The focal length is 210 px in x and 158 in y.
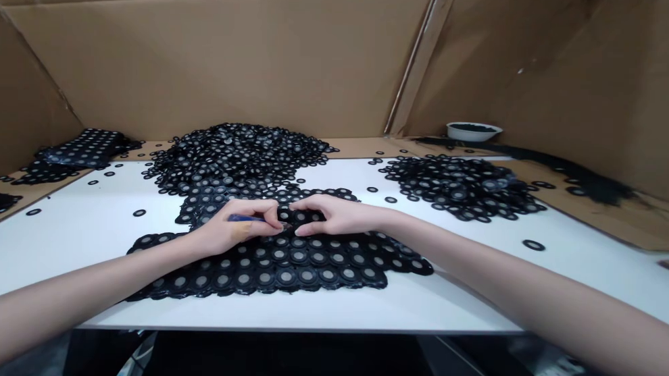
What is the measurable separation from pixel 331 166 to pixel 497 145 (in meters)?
0.471

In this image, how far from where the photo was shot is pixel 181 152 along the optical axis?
399mm

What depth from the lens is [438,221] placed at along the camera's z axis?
38.0cm

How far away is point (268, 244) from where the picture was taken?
0.267 m

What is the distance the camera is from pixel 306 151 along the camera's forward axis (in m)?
0.524

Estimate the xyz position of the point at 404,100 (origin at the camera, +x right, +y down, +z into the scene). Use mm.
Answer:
(187, -320, 631)

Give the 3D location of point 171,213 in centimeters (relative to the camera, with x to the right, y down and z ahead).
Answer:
(-25.9, 6.0, 29.2)

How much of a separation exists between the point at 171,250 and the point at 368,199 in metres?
0.313

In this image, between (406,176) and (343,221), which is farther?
(406,176)

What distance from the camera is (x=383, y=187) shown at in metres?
0.445

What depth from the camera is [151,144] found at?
508mm

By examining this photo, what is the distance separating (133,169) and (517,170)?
822 millimetres

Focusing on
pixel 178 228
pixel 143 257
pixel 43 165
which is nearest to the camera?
pixel 143 257

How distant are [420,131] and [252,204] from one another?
0.639 metres

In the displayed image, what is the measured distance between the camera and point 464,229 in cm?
37.2

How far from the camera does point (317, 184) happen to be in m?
0.424

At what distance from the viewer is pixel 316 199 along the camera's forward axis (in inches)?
11.06

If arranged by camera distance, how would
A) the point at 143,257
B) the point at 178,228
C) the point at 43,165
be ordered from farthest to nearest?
the point at 43,165
the point at 178,228
the point at 143,257

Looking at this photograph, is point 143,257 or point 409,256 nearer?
point 143,257

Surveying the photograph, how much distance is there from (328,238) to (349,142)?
0.470 meters

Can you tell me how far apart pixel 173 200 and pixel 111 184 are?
6.87 inches

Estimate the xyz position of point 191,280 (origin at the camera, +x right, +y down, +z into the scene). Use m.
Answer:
(-0.151, 0.133, 0.209)

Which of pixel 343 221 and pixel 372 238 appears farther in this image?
pixel 372 238
